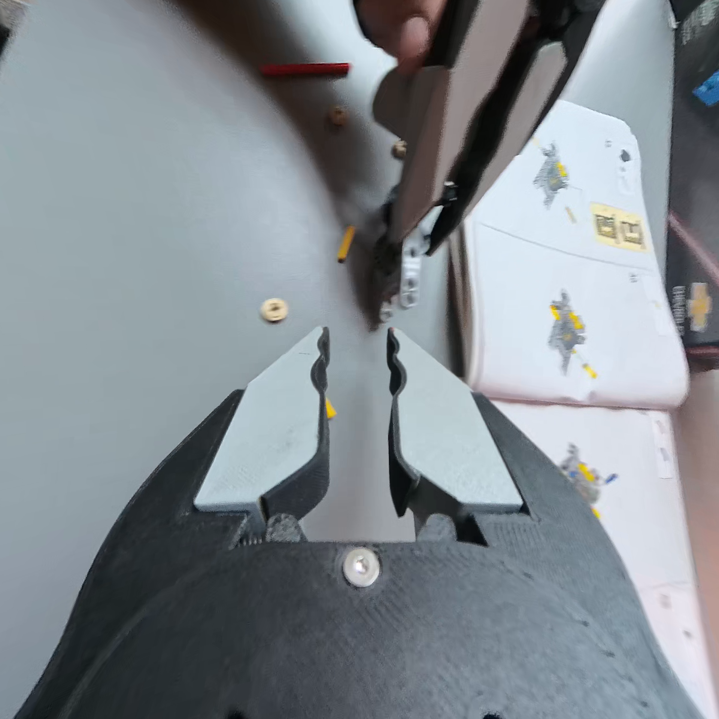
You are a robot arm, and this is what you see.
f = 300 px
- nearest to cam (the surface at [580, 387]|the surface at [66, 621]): surface at [66, 621]
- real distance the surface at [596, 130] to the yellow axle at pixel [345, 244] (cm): 28
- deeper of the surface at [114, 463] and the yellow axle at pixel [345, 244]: yellow axle at pixel [345, 244]
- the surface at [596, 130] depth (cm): 27
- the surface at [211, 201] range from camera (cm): 17
